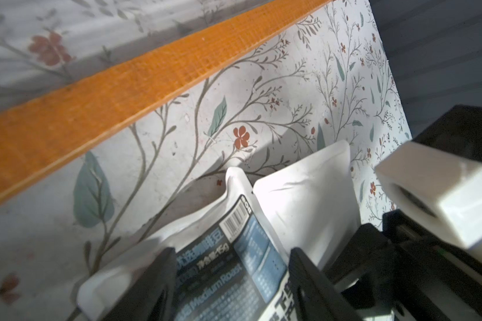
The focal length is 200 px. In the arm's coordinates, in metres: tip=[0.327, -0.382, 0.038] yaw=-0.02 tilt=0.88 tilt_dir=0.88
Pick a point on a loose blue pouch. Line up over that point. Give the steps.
Loose blue pouch: at (224, 277)
Where the gripper would land: (213, 248)
Offset right in the picture ≈ 0.006 m
Offset up in the picture ≈ -0.014 m
Picture right, in the arm's axes = (cos(yaw), sin(yaw)) = (cos(-0.02), sin(-0.02)) = (1.000, -0.020)
Picture up, in the arm's axes = (-sin(yaw), cos(yaw)) = (0.020, 1.000)
Move = offset right × picture right + offset up × picture up = 0.006 × (1.000, -0.020) + (-0.014) × (0.020, 1.000) = (0.006, -0.014) m
Target = tip + move = (0.327, -0.382) + (0.006, -0.014) = (0.333, -0.396) m
Length of the move = √(0.006² + (-0.014)²) = 0.015 m
Lined up to begin with (within 0.02 m)? 0.015 < 0.02, so yes
